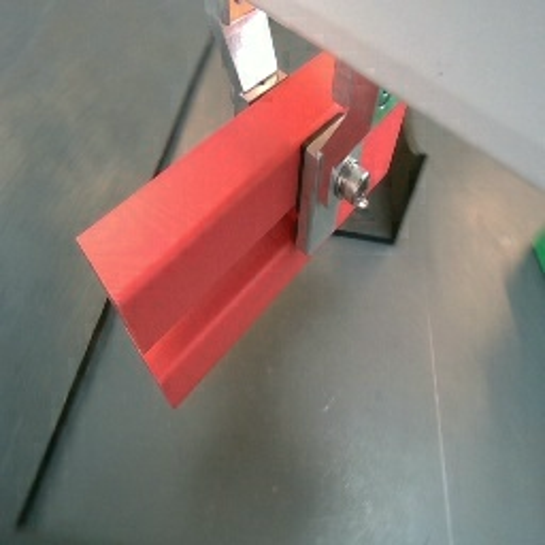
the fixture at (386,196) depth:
30.6 centimeters
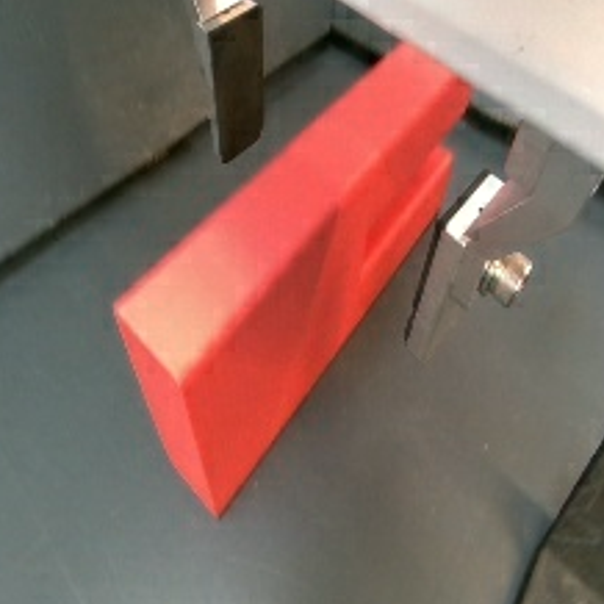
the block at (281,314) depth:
11.8 centimeters
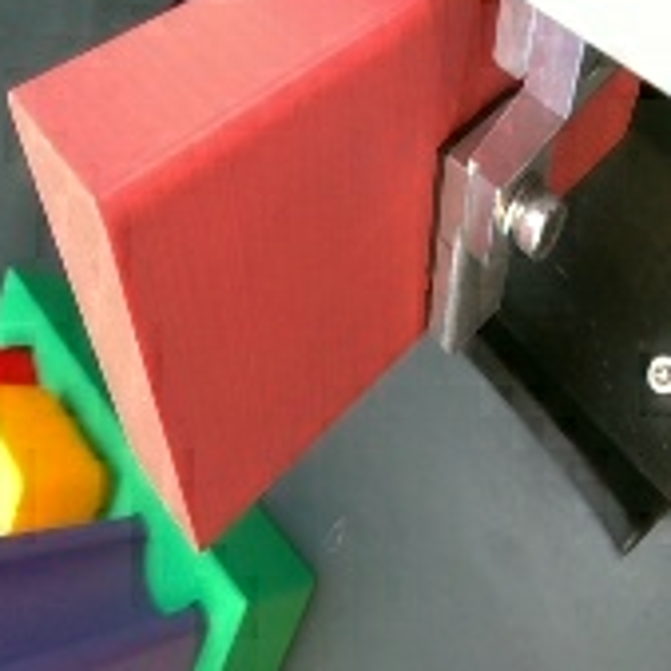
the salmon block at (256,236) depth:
9.7 centimeters
